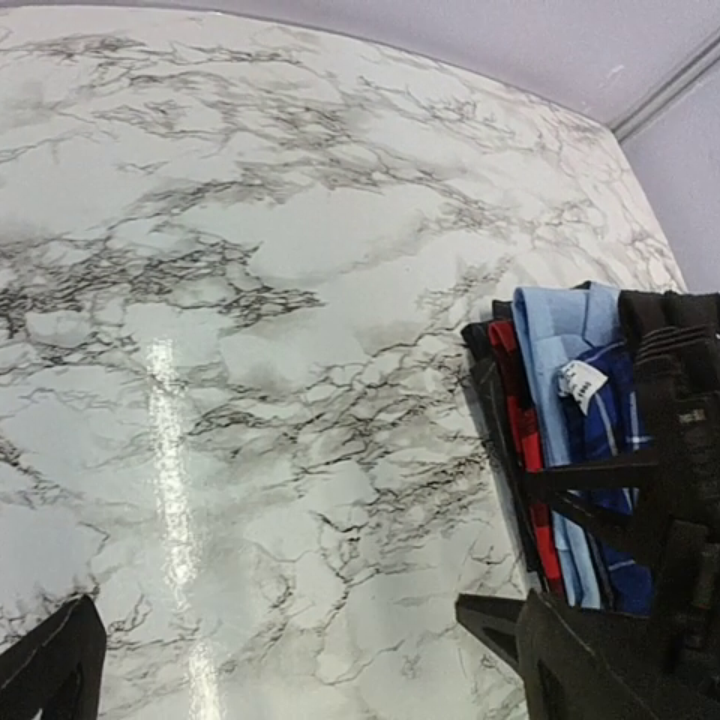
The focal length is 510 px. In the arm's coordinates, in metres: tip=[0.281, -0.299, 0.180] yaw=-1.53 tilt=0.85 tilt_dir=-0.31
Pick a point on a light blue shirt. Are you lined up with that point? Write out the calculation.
Light blue shirt: at (558, 323)
Spot straight below the gripper: (193, 581)
Error right in the picture ≈ 0.217 m
Error up in the picture ≈ 0.151 m
Picture right, in the arm's axes = (cos(yaw), sin(yaw)) = (cos(-1.53), sin(-1.53)) = (0.041, -0.999)
Picture up, in the arm's axes = (-sin(yaw), cos(yaw)) = (0.999, 0.041)
Move = error right × picture right + error up × picture up = 0.217 × (0.041, -0.999) + 0.151 × (0.999, 0.041) = (0.160, -0.211) m
New position = tip + move = (0.281, -0.299) + (0.160, -0.211) = (0.441, -0.510) m
Distance to move = √(0.160² + (-0.211)²) = 0.265 m
Lined up (within 0.02 m)? 0.265 ≥ 0.02, so no
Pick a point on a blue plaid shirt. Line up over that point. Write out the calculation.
Blue plaid shirt: at (602, 434)
Spot straight below the gripper: (193, 581)
Error right in the picture ≈ 0.211 m
Error up in the picture ≈ 0.069 m
Picture right, in the arm's axes = (cos(yaw), sin(yaw)) = (cos(-1.53), sin(-1.53)) = (0.041, -0.999)
Picture up, in the arm's axes = (-sin(yaw), cos(yaw)) = (0.999, 0.041)
Move = error right × picture right + error up × picture up = 0.211 × (0.041, -0.999) + 0.069 × (0.999, 0.041) = (0.078, -0.208) m
New position = tip + move = (0.281, -0.299) + (0.078, -0.208) = (0.359, -0.507) m
Distance to move = √(0.078² + (-0.208)²) = 0.222 m
Lined up before the move (within 0.02 m)? 0.222 ≥ 0.02, so no
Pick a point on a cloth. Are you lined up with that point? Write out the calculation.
Cloth: at (522, 413)
Spot straight below the gripper: (193, 581)
Error right in the picture ≈ 0.201 m
Error up in the picture ≈ 0.097 m
Picture right, in the arm's axes = (cos(yaw), sin(yaw)) = (cos(-1.53), sin(-1.53)) = (0.041, -0.999)
Picture up, in the arm's axes = (-sin(yaw), cos(yaw)) = (0.999, 0.041)
Move = error right × picture right + error up × picture up = 0.201 × (0.041, -0.999) + 0.097 × (0.999, 0.041) = (0.105, -0.197) m
New position = tip + move = (0.281, -0.299) + (0.105, -0.197) = (0.386, -0.496) m
Distance to move = √(0.105² + (-0.197)²) = 0.223 m
Lined up (within 0.02 m)? 0.223 ≥ 0.02, so no
